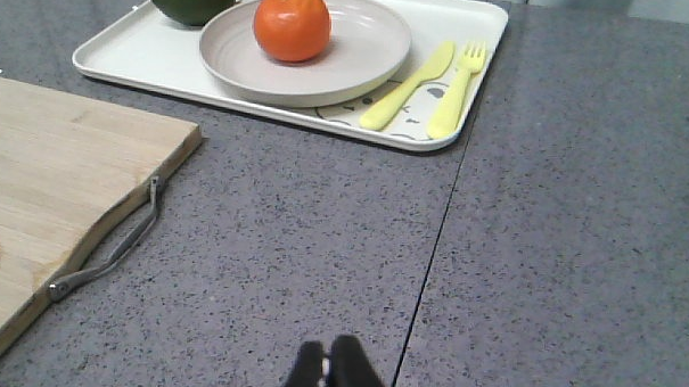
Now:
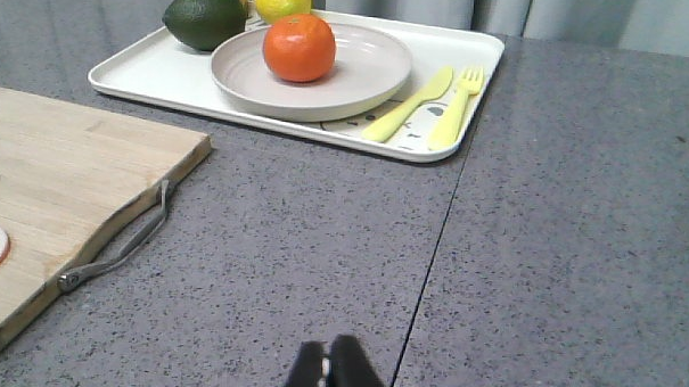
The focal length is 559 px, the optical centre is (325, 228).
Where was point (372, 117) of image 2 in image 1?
[370, 101]
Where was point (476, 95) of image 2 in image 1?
[478, 73]
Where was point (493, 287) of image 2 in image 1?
[494, 290]
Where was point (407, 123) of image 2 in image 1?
[405, 107]
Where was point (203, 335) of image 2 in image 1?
[196, 345]
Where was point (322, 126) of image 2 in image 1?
[318, 112]
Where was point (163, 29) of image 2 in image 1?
[149, 2]
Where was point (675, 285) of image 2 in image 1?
[680, 284]
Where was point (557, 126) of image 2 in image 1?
[562, 108]
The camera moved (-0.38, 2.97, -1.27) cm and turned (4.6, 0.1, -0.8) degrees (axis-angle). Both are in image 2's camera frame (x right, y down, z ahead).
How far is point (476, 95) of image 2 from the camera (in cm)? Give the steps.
In image 1: (478, 73)
Lens distortion: small
Without the rotation = (478, 73) rotated by (-4.6, -0.1, 0.8) degrees = (476, 123)
Shift in y = 123 - 95 = 28 px
Pixels from centre = 123 - 228 = -105 px
Depth = (focal length * move down - pixels from centre * move ahead) / shift = (559 * 2.97 - (-105) * (-1.27)) / 28 = (1660.23 - 133.35) / 28 = 1526.88 / 28 = 54.5 cm
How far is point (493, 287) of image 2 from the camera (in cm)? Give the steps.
In image 1: (494, 290)
Lens distortion: small
Without the rotation = (494, 290) rotated by (-4.6, -0.1, 0.8) degrees = (494, 338)
Shift in y = 338 - 287 = 51 px
Pixels from centre = 338 - 228 = 110 px
Depth = (focal length * move down - pixels from centre * move ahead) / shift = (559 * 2.97 - 110 * (-1.27)) / 51 = (1660.23 - (-139.7)) / 51 = 1799.93 / 51 = 35.3 cm
